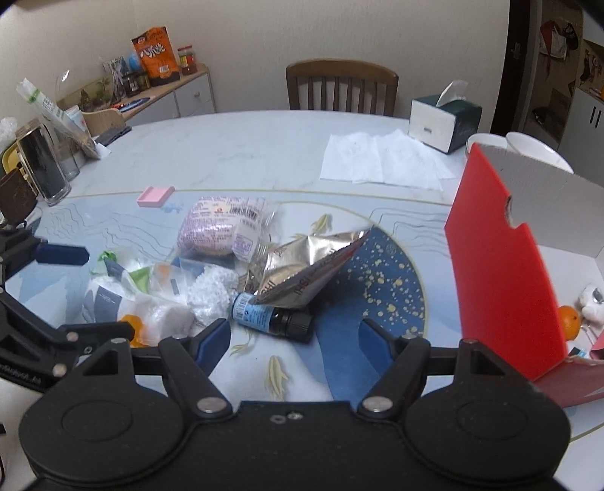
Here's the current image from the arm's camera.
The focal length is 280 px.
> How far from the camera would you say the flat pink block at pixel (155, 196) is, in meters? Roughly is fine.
Roughly 0.35m from the viewpoint.
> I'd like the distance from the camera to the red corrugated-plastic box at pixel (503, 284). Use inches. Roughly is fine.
Somewhere near 6in.
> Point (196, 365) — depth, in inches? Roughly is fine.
I'd estimate 3in.
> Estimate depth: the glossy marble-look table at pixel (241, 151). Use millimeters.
Estimated at 424mm.
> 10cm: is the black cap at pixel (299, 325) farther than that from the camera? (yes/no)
yes
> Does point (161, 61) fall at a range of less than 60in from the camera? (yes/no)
yes
